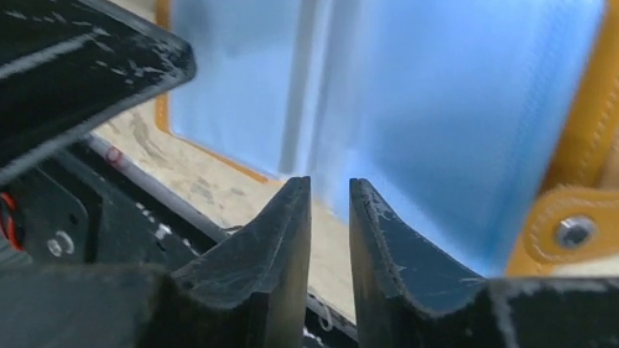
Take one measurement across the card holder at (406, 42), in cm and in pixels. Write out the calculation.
Physical size: about 15.2 cm
Edges: (162, 24), (614, 137)
Size in the image = sqrt((614 - 162)^2 + (137 - 24)^2) = 466 px
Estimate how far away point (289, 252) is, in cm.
9.0
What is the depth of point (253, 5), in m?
0.174
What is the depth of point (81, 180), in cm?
26.7
